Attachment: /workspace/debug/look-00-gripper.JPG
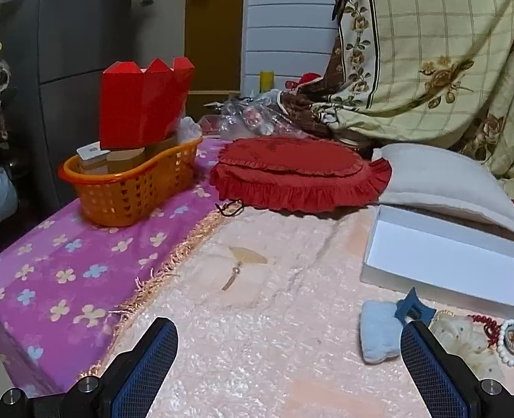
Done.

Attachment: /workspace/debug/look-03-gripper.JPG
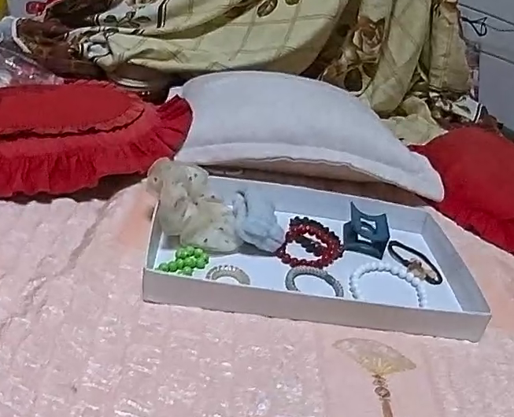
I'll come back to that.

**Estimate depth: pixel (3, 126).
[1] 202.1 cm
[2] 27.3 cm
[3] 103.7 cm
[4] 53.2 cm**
4

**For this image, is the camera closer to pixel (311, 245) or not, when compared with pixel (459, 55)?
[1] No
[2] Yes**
2

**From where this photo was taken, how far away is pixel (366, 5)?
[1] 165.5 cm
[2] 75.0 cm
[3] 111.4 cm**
3

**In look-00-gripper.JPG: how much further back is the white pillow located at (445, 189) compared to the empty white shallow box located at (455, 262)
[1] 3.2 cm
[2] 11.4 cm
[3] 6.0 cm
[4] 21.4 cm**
2

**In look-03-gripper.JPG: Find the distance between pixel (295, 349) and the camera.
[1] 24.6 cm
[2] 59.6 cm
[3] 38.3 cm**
3

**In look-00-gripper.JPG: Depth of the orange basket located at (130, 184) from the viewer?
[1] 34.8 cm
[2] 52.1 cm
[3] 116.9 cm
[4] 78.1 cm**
2

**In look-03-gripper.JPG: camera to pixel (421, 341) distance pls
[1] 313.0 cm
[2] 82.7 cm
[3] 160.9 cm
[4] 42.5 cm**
4

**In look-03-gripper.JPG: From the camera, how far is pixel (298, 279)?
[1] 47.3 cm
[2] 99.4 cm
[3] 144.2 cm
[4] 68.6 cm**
1

